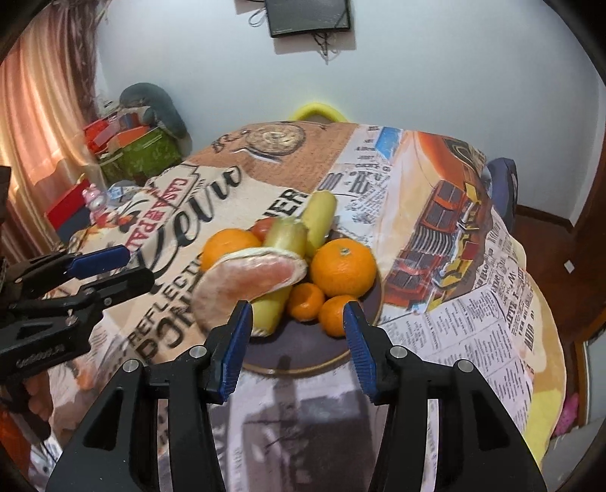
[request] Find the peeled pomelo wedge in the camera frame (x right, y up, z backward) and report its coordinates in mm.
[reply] (-37, -18, -175)
